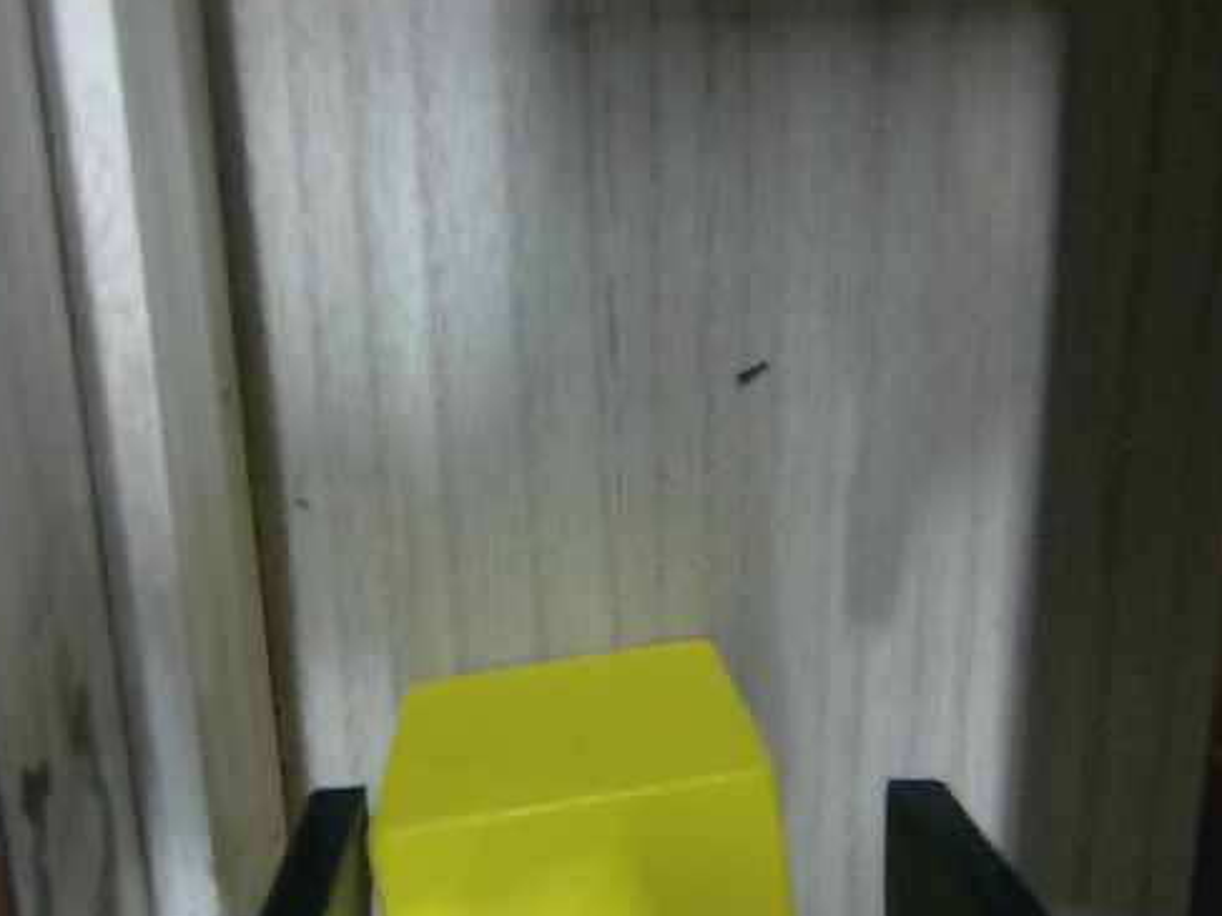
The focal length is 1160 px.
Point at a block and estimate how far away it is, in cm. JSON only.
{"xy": [575, 846], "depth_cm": 13.7}
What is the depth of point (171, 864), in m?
0.15
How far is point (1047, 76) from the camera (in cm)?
16.9
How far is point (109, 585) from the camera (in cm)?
13.8
